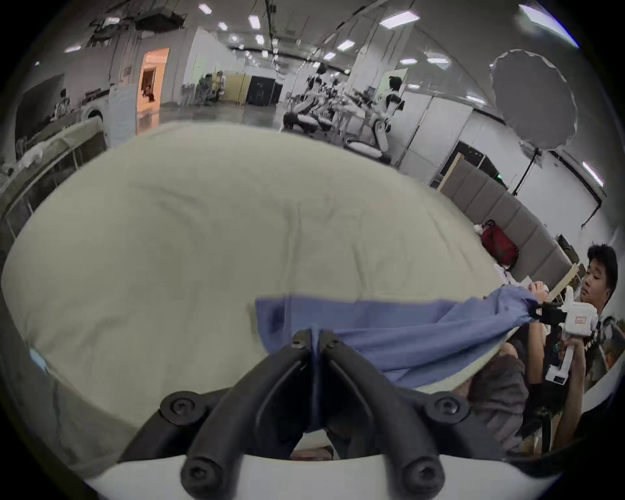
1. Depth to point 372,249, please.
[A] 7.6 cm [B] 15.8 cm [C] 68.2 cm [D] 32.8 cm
D
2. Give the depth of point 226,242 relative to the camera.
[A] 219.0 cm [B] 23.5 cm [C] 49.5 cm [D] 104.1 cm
B
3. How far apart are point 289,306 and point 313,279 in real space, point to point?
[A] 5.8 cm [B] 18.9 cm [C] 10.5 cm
A
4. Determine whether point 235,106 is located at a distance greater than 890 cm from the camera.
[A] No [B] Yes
A
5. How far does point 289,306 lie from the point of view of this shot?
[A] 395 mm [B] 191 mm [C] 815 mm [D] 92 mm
B
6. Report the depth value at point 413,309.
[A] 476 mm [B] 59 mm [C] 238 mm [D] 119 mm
C
